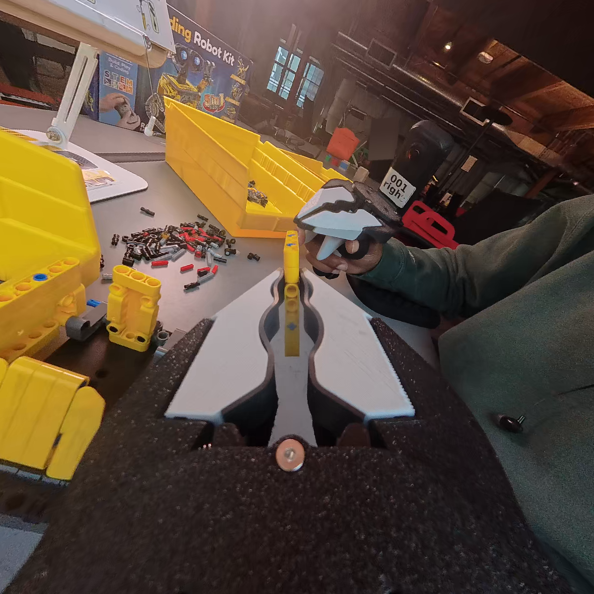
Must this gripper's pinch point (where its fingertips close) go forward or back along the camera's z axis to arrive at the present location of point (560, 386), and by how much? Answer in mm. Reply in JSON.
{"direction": "forward", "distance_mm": 53}

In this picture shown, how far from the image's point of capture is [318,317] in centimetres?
9.8

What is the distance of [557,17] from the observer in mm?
2472

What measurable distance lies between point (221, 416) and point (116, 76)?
67.2cm

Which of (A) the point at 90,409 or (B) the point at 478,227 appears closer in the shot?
(A) the point at 90,409

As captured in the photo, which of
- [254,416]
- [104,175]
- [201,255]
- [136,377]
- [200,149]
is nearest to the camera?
[254,416]

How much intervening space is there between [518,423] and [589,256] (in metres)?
0.181

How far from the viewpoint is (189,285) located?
253mm

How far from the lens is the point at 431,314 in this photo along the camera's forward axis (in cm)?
43.5

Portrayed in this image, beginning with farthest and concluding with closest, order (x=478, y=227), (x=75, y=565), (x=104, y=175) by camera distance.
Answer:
(x=478, y=227) → (x=104, y=175) → (x=75, y=565)

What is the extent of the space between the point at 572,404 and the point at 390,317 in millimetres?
223

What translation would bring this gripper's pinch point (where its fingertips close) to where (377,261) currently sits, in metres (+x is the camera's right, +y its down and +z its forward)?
(0.110, -0.034, 0.188)

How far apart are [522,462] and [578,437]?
42 millimetres

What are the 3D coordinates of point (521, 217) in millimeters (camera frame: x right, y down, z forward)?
(930, -332, 1034)

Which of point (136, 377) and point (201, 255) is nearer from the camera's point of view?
point (136, 377)

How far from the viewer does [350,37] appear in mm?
4343

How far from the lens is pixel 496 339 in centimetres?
27.4

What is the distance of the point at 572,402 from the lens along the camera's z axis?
0.637ft

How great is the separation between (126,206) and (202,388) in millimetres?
344

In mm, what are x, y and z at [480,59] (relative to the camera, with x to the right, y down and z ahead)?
(3009, -3903, 4091)

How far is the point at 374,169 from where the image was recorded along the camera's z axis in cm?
323.8

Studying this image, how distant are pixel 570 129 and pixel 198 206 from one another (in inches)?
264.77

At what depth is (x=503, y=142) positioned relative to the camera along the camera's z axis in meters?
4.836

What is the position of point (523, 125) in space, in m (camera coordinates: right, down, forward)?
(4.293, -3.256, 4.721)

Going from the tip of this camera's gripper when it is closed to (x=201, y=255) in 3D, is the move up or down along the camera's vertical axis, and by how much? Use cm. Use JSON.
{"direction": "up", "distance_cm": 3.6}

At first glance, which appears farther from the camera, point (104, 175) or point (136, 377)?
point (104, 175)

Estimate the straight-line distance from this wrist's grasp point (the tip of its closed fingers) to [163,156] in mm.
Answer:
520
